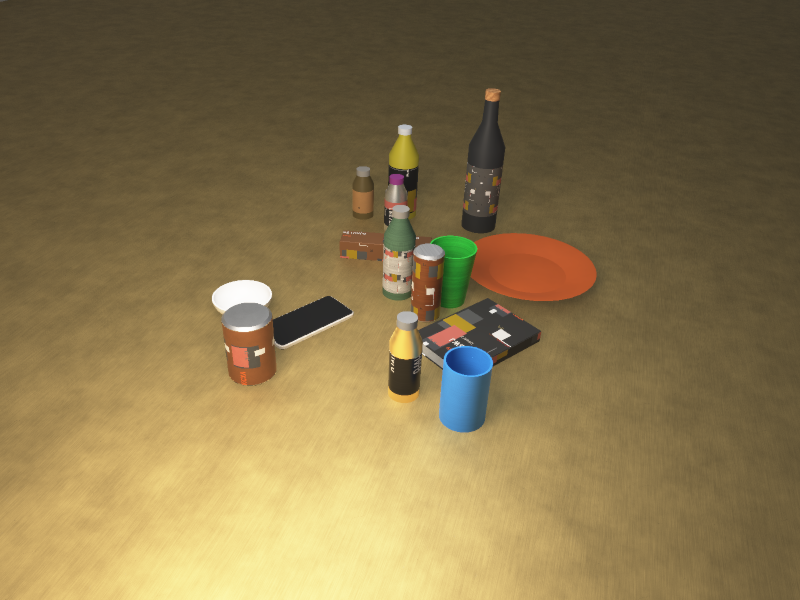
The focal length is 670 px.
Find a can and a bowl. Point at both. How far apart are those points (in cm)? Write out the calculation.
Can: pixel (249, 343), depth ≈ 98.1 cm
Bowl: pixel (241, 294), depth ≈ 121.9 cm
Offset in the image plane ≈ 10.0 cm
Depth offset = 121.9 - 98.1 = 23.8 cm
Distance = sqrt(offset in the image plane^2 + depth offset^2) = sqrt(10.0^2 + 23.8^2) = 25.8 cm
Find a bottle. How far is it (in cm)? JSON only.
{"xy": [406, 165], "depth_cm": 144.5}
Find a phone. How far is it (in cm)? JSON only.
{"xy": [309, 321], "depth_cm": 116.2}
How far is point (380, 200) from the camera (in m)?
1.60
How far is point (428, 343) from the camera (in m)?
1.10
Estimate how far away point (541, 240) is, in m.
1.42
